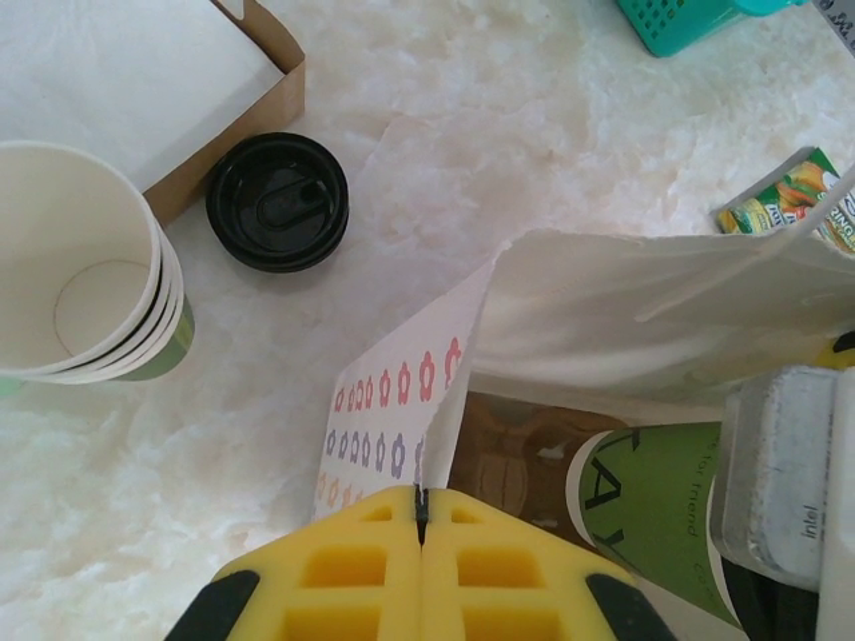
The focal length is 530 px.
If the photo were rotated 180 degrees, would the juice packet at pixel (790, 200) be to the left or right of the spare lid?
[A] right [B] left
B
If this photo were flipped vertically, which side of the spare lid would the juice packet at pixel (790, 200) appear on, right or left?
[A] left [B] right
B
